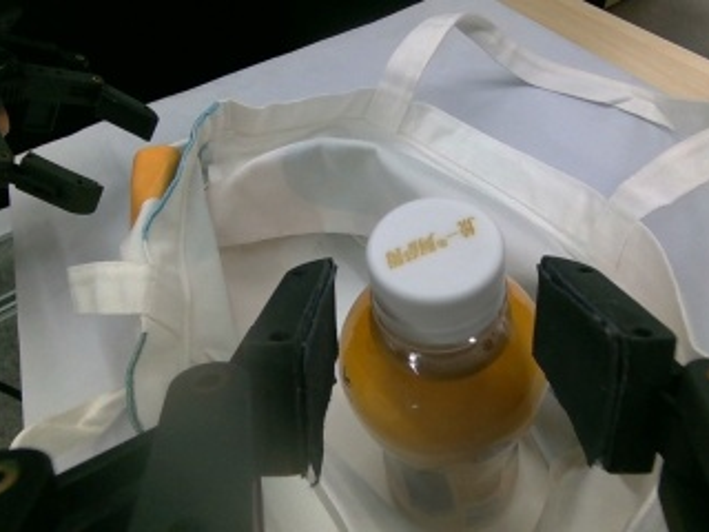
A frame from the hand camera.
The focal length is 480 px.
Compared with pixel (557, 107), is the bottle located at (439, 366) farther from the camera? No.
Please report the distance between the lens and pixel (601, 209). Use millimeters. Roughly 231 millimeters.
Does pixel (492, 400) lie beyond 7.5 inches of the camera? No.
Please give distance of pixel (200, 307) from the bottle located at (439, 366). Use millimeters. I'd say 186 millimeters.
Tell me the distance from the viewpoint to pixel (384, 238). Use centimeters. Estimated at 8.4 centimeters.
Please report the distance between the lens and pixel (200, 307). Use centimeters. Somewhere near 25.0 centimeters.
